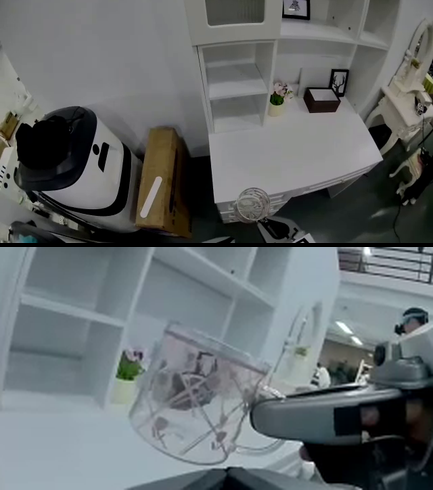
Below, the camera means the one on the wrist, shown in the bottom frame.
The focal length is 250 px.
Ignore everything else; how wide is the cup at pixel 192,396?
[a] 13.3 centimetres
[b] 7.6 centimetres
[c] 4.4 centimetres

[b] 7.6 centimetres

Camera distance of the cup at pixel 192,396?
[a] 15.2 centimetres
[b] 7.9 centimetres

[a] 15.2 centimetres

